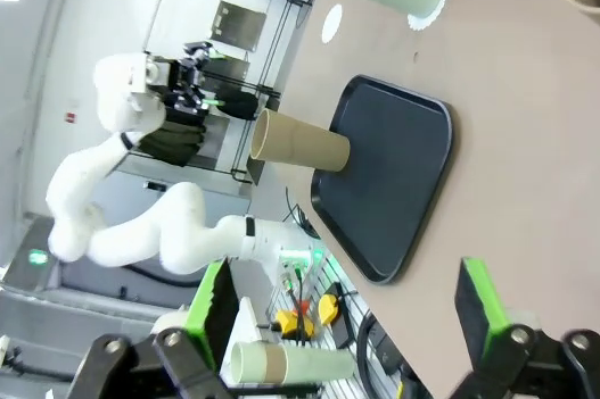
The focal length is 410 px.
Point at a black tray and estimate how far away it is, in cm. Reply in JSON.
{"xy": [374, 204], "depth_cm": 61.6}
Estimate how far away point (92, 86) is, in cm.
374.2
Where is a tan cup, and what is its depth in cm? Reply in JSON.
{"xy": [285, 140], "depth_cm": 64.9}
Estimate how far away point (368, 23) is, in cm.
76.5
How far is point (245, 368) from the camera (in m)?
0.684
